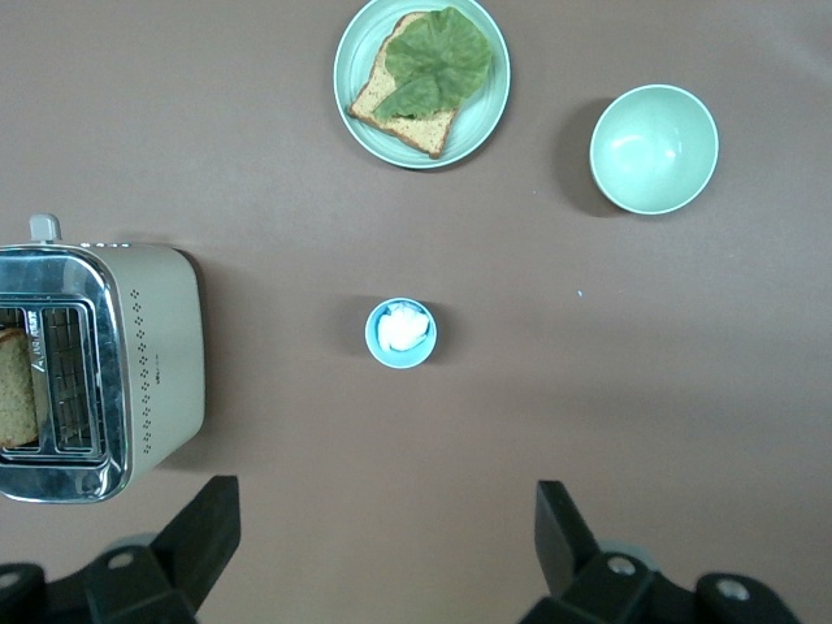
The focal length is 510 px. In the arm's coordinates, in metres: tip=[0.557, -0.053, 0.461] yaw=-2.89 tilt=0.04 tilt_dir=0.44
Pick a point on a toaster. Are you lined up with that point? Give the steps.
Toaster: at (98, 372)
Where the gripper would land: (427, 336)
Gap right in the image ≈ -0.306 m
Gap up in the image ≈ -0.013 m
Image right, in the arm's axes = (cos(yaw), sin(yaw)) = (cos(-2.89), sin(-2.89)) = (-0.969, -0.249)
Image up, in the arm's axes = (-sin(yaw), cos(yaw)) = (0.249, -0.969)
Move = gap right · image right + gap up · image up = -0.306 · (-0.969, -0.249) + (-0.013) · (0.249, -0.969) = (0.293, 0.089) m
Target = tip + move = (0.557, -0.053) + (0.293, 0.089) = (0.850, 0.036) m
Distance to move = √(0.293² + 0.089²) = 0.306 m
Lined up (within 0.02 m)? 0.306 ≥ 0.02, so no
